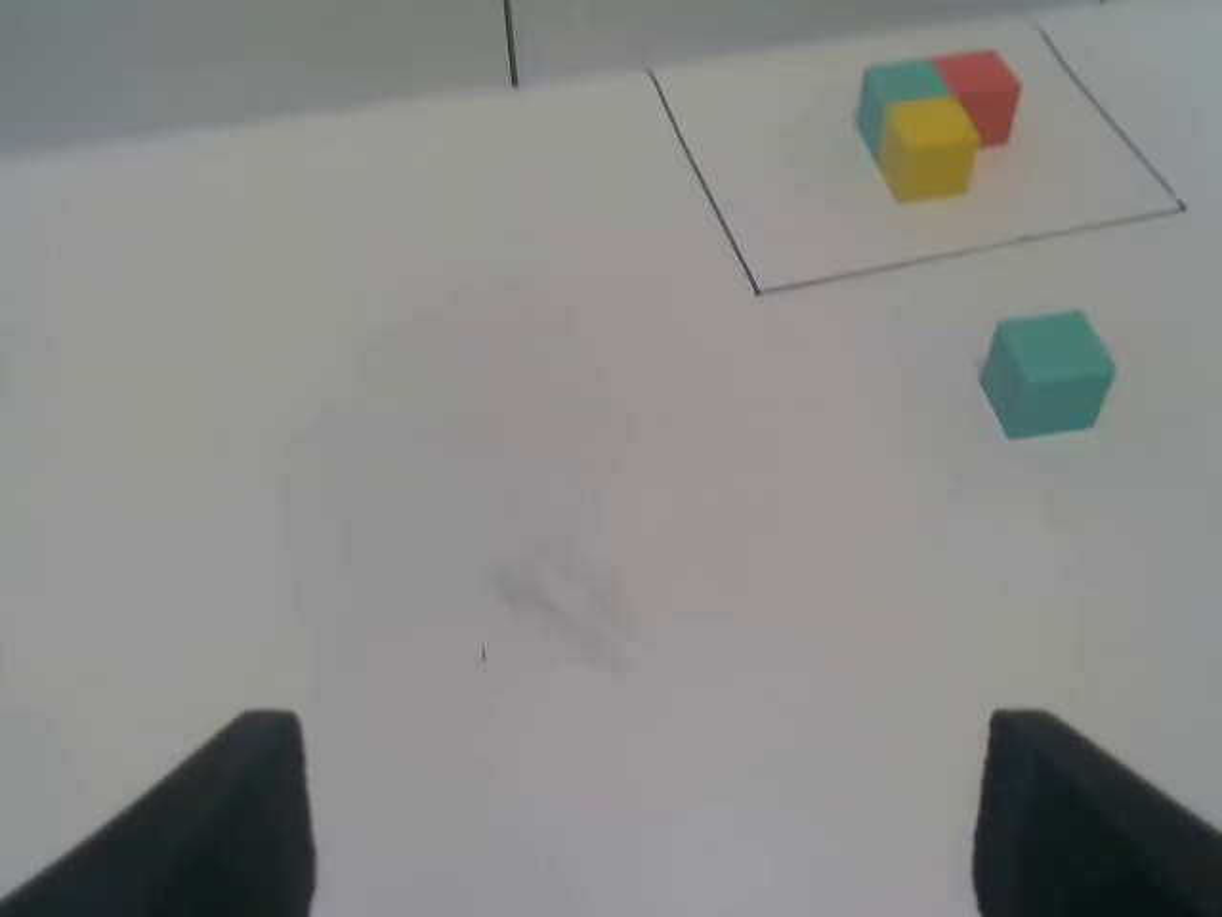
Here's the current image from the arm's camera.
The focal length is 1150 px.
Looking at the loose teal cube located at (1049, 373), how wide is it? I'd estimate 6.0 centimeters.
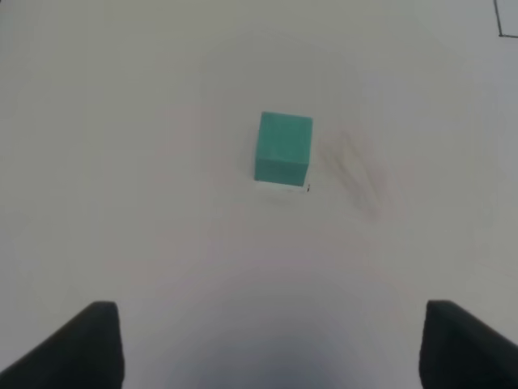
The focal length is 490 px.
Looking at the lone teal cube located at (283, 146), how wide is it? I'd estimate 4.0 centimeters.
